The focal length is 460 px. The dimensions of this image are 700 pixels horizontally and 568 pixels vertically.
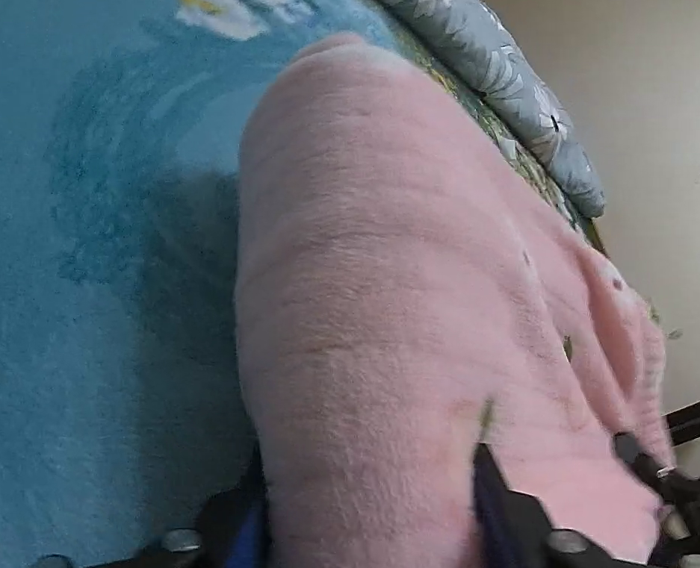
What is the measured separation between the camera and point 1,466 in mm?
83

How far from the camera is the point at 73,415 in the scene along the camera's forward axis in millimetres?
105

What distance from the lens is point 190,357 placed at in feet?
0.462

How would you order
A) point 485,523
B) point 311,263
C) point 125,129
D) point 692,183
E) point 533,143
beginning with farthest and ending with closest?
point 692,183 → point 533,143 → point 125,129 → point 311,263 → point 485,523

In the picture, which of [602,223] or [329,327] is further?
[602,223]

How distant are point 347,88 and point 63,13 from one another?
0.156 meters

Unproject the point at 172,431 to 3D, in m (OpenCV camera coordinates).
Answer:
(-0.053, 0.043, 0.124)

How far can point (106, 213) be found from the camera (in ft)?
0.459

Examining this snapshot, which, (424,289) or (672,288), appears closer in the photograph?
(424,289)

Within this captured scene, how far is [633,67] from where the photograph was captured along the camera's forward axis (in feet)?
6.736

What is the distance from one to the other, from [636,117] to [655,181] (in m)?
0.401

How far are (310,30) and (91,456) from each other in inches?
13.19

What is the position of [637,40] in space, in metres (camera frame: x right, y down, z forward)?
(1.655, -1.495, 2.039)

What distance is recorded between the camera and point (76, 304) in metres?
0.119

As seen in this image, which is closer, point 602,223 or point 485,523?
point 485,523

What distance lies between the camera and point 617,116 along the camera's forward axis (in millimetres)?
2105

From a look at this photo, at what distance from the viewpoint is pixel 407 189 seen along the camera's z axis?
0.379 feet

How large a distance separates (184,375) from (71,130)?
3.98 inches

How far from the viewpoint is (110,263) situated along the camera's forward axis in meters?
0.134

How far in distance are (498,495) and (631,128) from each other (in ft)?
8.580

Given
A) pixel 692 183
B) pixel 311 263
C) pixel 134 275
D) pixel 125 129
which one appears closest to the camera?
pixel 311 263

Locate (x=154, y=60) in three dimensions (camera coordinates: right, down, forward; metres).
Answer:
(-0.094, -0.110, 0.189)

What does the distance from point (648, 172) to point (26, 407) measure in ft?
8.334
